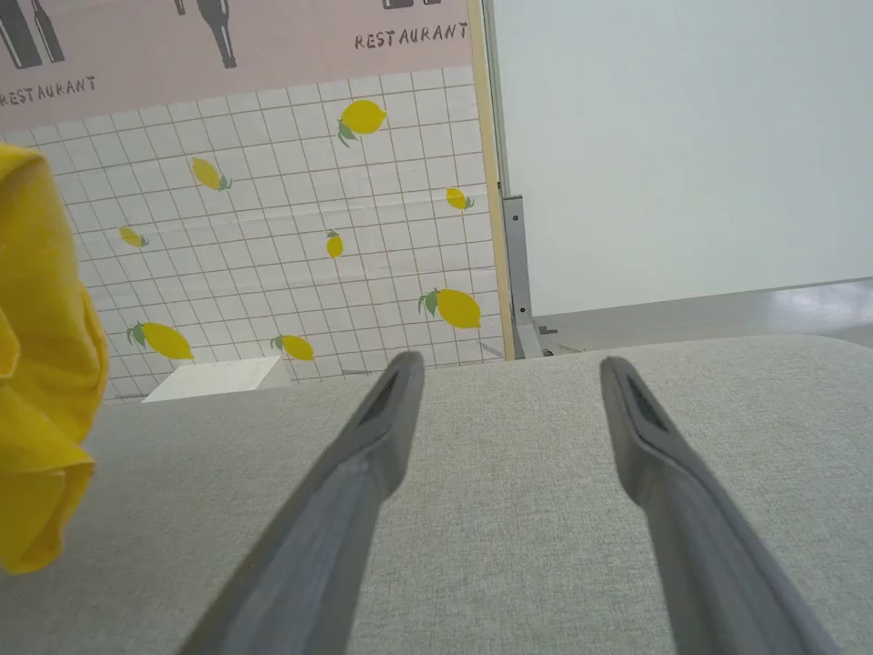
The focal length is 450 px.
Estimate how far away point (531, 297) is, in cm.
103.9
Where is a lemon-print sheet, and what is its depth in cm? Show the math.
Location: (279, 215)
Edges: (234, 95), (263, 356)
Size in pixels = sqrt((263 - 234)**2 + (356 - 95)**2) = 263 px
True size ~ 46.7 cm
Depth = focal length * true size / size in pixels = 450 * 46.7 / 263 = 79.9 cm
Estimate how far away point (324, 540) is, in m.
0.065
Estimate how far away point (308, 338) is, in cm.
87.6
